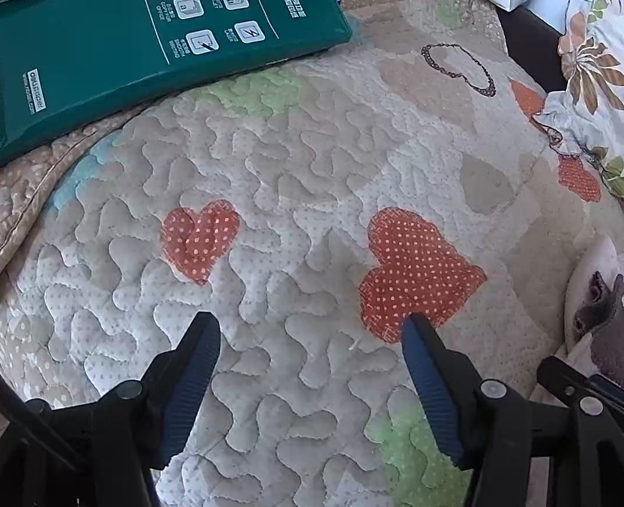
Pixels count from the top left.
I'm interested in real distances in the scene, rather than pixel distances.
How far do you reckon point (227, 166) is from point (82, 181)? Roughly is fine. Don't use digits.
nine centimetres
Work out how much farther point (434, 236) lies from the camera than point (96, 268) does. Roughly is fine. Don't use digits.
seven centimetres
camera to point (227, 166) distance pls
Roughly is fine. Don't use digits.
twenty centimetres
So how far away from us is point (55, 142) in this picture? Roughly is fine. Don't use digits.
eighteen centimetres
